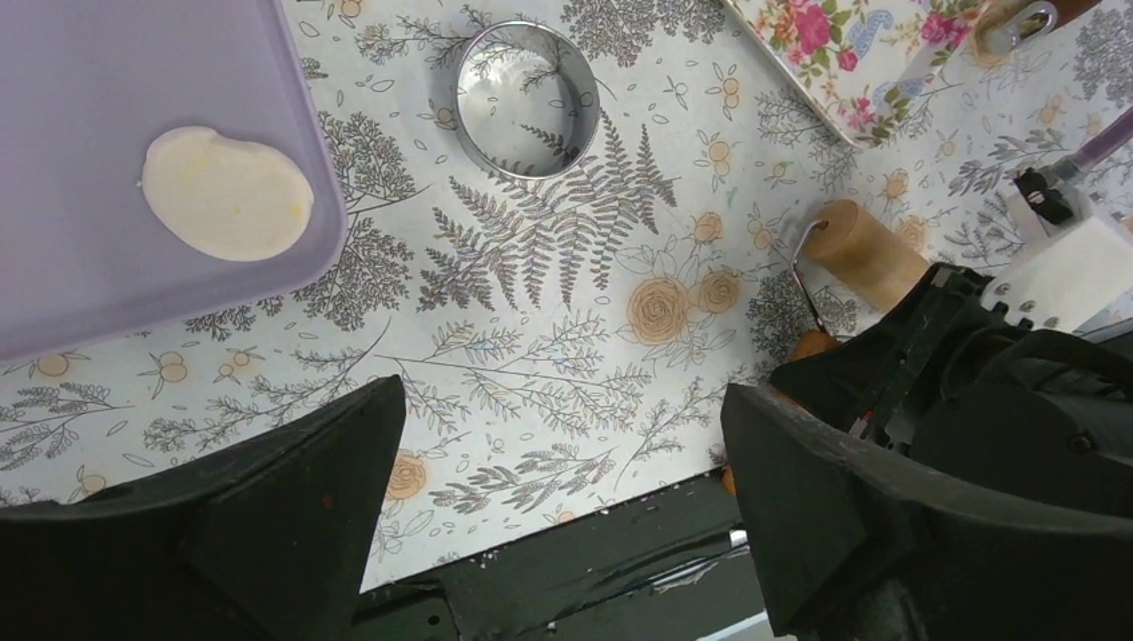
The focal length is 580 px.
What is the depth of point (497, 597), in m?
0.347
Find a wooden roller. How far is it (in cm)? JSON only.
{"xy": [855, 247], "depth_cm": 33.8}
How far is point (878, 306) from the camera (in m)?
0.358
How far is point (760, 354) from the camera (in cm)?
36.9
